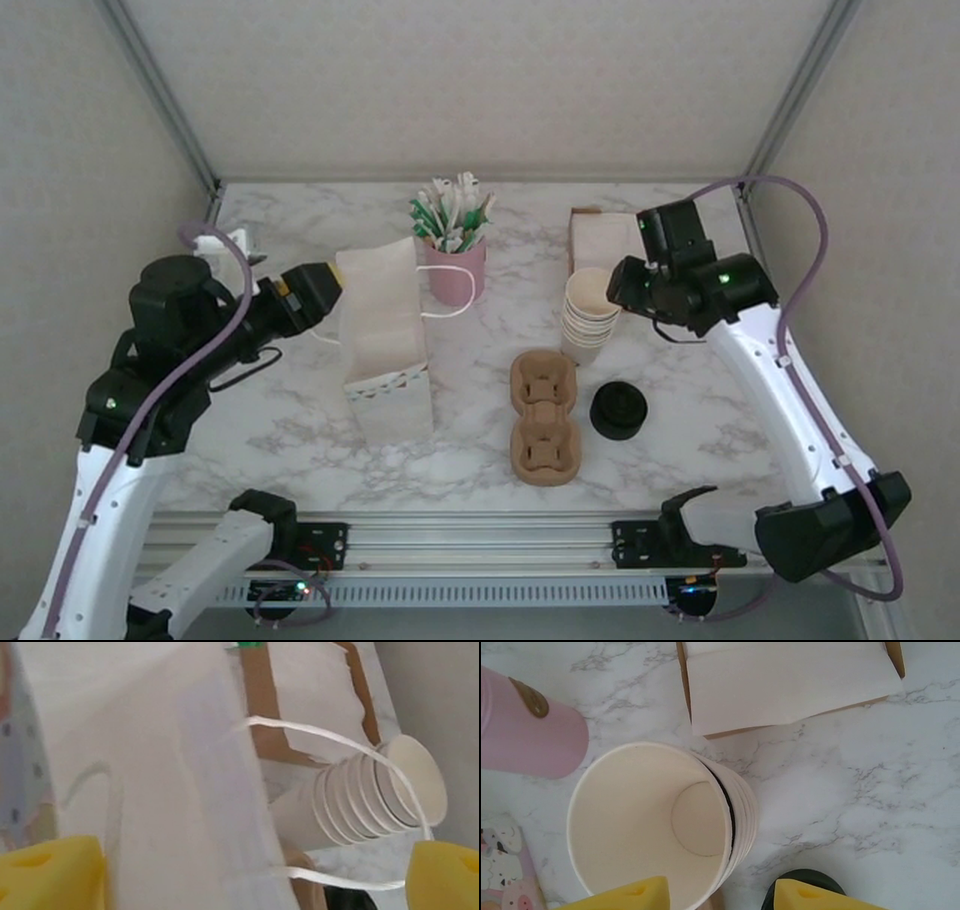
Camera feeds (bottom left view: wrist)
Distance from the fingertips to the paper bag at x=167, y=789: 14.1 centimeters.
